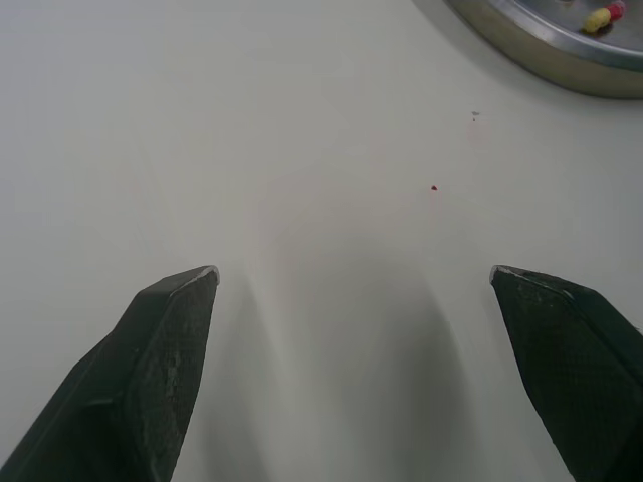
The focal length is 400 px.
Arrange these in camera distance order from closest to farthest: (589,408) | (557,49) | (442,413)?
(589,408), (442,413), (557,49)

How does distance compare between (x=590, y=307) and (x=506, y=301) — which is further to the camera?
(x=506, y=301)

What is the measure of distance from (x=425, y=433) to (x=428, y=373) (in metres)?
0.016

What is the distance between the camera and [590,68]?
15.1cm

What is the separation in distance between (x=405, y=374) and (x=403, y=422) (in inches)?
0.50

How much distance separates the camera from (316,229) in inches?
5.13

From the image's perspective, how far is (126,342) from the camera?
0.062m

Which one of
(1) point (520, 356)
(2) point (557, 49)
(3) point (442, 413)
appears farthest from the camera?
(2) point (557, 49)

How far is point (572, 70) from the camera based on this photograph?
0.156m

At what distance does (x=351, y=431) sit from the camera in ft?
0.347

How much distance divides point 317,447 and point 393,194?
0.269 feet

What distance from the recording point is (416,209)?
134 millimetres

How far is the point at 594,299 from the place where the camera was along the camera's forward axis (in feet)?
0.233

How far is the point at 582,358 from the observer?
0.066m

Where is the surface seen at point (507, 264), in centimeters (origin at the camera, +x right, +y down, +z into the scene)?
(5.9, 0.7, 12.5)

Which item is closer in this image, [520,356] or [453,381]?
[520,356]

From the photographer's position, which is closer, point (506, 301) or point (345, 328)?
point (506, 301)

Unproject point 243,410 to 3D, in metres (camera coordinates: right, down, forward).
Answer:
(-0.022, 0.046, 0.107)

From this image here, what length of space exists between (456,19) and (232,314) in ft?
0.529

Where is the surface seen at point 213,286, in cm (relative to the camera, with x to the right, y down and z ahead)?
(-2.9, 1.2, 10.4)

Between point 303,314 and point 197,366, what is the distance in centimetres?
4.0

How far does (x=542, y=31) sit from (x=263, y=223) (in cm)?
13.0

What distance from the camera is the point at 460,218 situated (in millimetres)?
132
